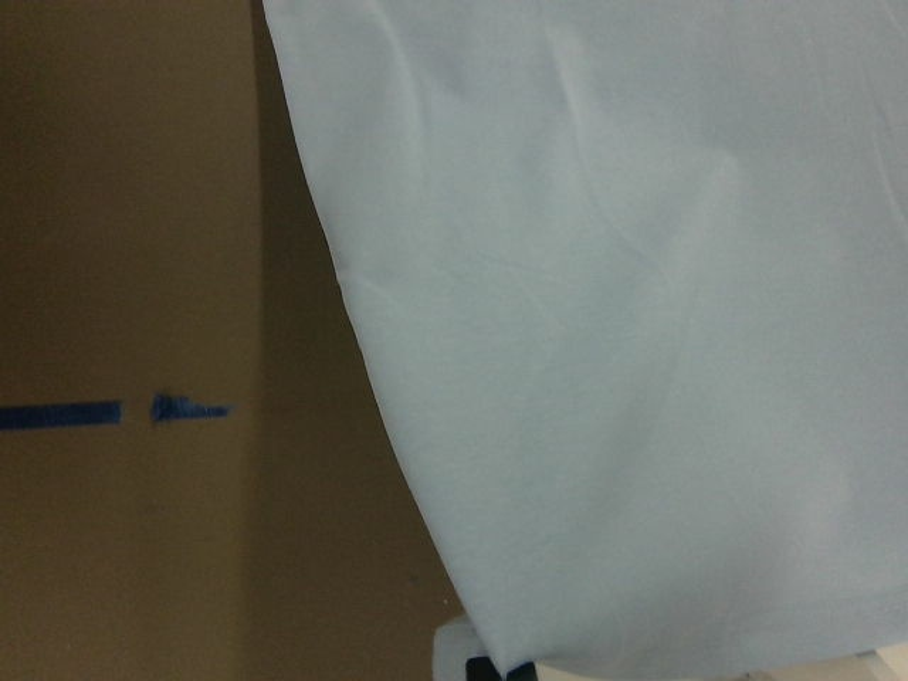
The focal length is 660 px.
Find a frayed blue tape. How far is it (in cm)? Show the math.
Pixel: (168, 407)
Endpoints: (152, 407), (231, 407)
Apparent size = 231 - 152 = 79 px
Physical size: about 3.5 cm
Depth = focal length * physical size / apparent size = 660 * 3.5 / 79 = 29.2 cm
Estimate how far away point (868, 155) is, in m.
0.365
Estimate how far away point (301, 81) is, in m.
0.307
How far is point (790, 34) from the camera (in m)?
0.350
